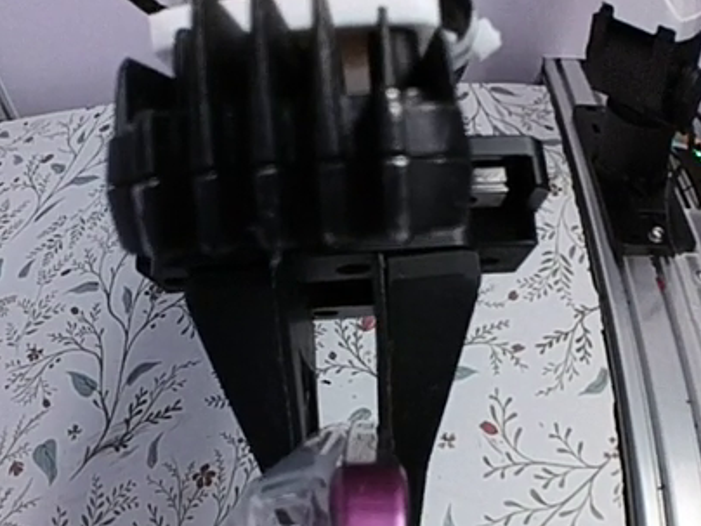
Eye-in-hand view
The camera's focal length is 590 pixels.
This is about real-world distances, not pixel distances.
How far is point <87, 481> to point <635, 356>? Around 35.7cm, point to point.
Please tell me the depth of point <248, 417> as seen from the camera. The depth is 12.3cm.
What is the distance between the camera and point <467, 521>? About 28.7cm.
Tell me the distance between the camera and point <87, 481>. It's roughly 32.3cm from the lens.
